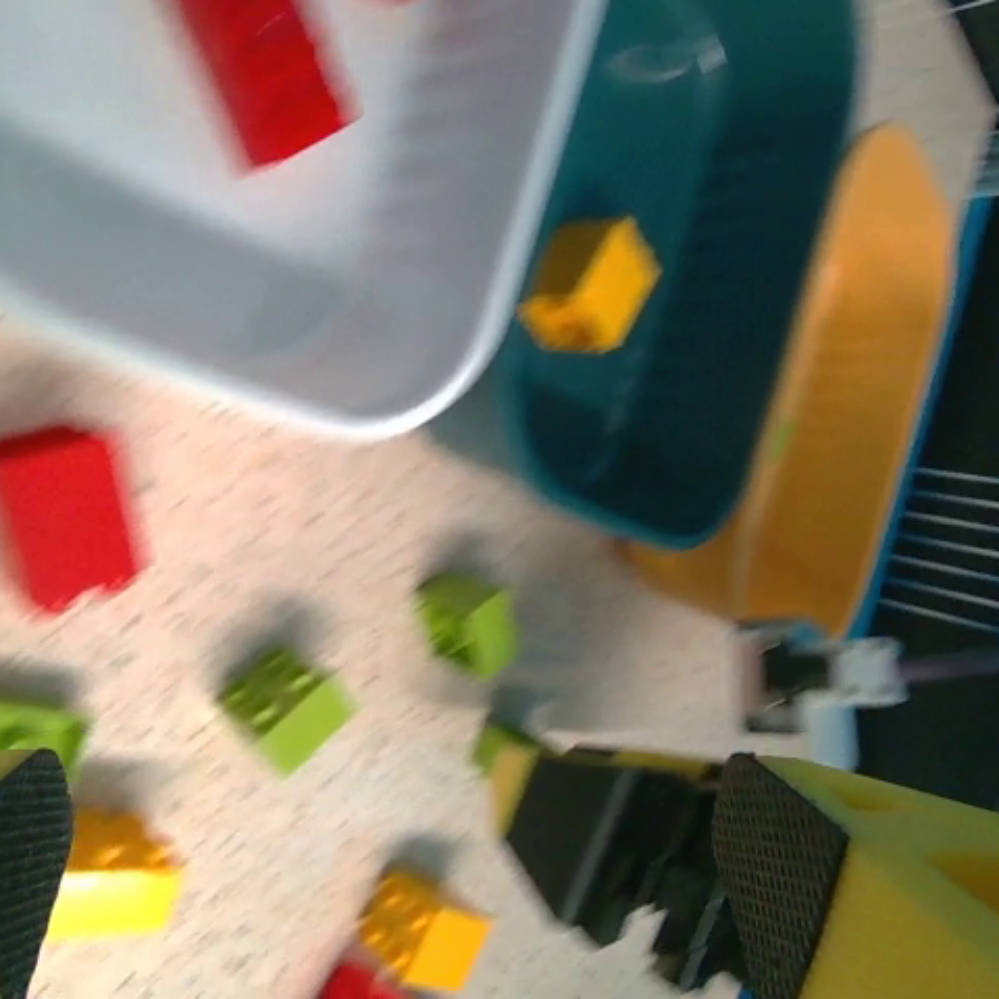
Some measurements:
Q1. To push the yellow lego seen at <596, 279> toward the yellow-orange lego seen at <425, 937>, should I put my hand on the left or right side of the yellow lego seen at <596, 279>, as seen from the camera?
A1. right

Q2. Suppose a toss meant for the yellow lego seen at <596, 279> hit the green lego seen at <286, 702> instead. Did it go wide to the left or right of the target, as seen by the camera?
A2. left

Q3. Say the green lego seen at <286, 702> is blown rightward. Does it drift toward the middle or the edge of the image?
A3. the middle

